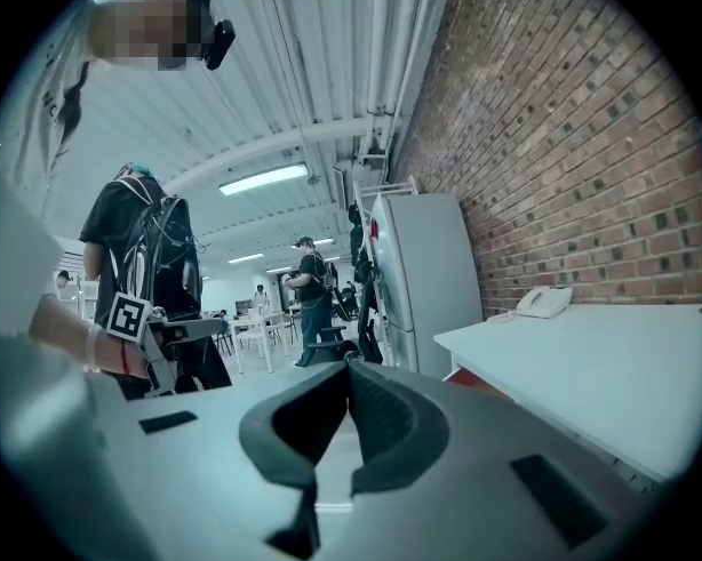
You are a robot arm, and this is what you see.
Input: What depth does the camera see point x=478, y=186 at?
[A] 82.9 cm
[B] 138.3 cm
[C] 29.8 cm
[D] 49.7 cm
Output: A
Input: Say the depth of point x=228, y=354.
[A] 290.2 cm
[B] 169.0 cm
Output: A
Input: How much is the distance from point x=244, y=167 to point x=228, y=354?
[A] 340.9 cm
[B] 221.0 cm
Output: A
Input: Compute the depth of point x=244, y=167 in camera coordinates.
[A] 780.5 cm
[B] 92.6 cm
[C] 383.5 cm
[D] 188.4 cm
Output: D
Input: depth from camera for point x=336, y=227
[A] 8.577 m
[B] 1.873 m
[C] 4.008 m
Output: C
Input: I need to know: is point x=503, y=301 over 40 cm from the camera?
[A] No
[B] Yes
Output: B
